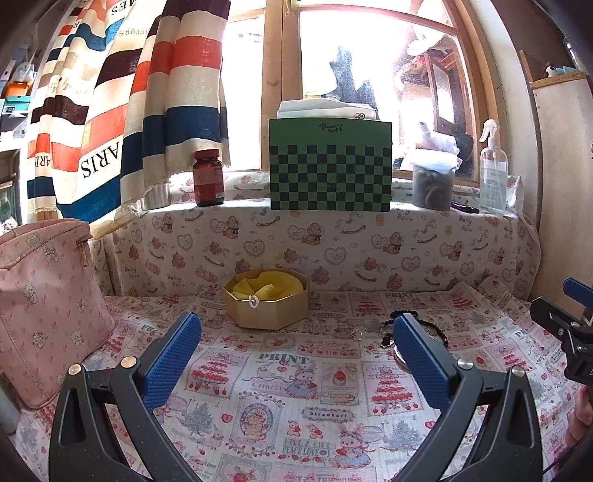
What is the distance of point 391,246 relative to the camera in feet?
1.133

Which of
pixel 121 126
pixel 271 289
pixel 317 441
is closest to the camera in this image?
pixel 317 441

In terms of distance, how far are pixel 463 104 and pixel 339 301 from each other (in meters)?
1.036

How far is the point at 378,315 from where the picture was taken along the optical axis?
301mm

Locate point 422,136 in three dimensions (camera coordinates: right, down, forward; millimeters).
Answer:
(331, -288, 473)

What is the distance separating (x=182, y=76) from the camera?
0.256 meters

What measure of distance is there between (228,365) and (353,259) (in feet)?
0.814

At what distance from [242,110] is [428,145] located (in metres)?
0.478

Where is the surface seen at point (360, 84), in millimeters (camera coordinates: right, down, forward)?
(256, -638, 695)

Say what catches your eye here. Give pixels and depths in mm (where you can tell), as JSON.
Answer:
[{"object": "printed tablecloth", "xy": [282, 400], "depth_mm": 167}, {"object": "striped curtain", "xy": [122, 96]}, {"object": "open octagonal tan box", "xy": [267, 299], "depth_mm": 276}, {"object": "lidded clear tub", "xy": [434, 180]}, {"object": "clear spray bottle", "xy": [493, 171]}, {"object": "small metal ring", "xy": [358, 334]}]

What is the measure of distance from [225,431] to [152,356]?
0.421 ft

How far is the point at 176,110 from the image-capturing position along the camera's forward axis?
0.278 m

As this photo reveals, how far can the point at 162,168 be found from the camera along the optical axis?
307 millimetres

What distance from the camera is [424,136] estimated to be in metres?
0.473

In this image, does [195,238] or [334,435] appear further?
[195,238]

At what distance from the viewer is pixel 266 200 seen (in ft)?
1.357

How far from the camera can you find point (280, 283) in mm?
354

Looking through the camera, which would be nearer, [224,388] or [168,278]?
[224,388]
